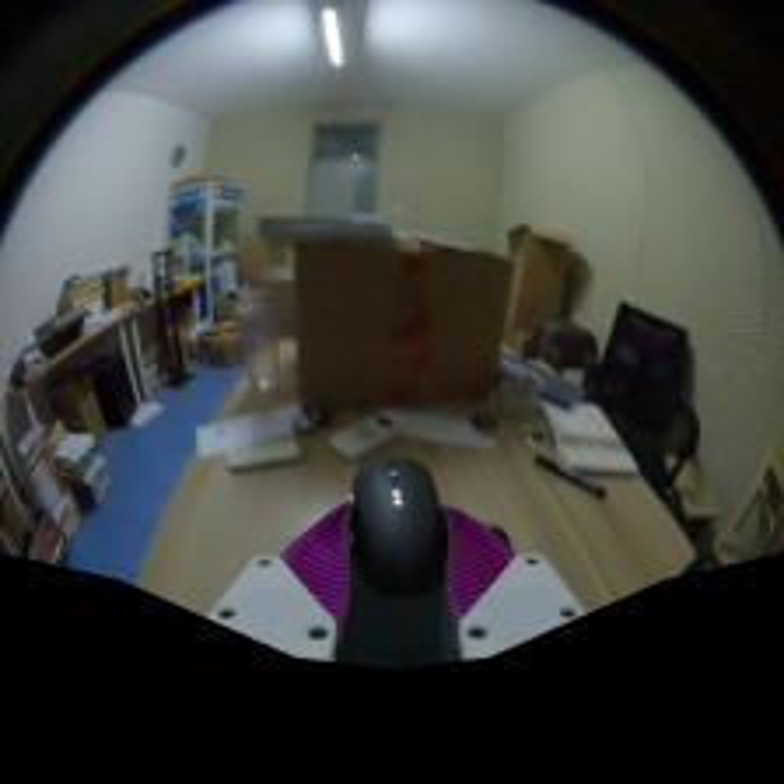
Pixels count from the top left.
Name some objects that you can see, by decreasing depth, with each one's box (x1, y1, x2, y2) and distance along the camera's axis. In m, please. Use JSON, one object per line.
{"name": "cardboard box", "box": [214, 298, 242, 322], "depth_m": 2.798}
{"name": "cardboard box", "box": [238, 234, 294, 287], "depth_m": 2.756}
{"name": "cardboard box", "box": [200, 322, 245, 368], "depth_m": 2.320}
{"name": "cardboard box", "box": [504, 224, 570, 340], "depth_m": 1.874}
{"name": "white paper sheet", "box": [385, 410, 497, 448], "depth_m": 0.555}
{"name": "clear plastic bottle", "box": [238, 290, 280, 392], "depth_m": 0.552}
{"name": "cardboard box", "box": [294, 238, 511, 410], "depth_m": 0.523}
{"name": "white notebook", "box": [542, 402, 637, 472], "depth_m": 0.506}
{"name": "white paper sheet", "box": [196, 402, 301, 458], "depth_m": 0.472}
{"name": "wooden desk", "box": [140, 378, 693, 616], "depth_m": 0.320}

